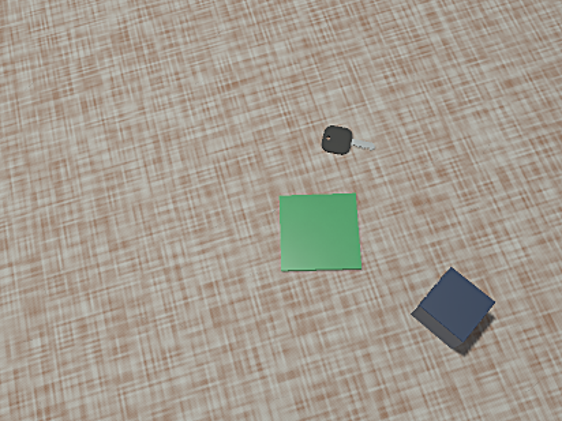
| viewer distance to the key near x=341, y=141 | 57 cm |
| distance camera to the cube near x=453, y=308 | 48 cm |
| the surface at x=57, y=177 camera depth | 57 cm |
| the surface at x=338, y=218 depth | 54 cm |
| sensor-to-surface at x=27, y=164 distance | 58 cm |
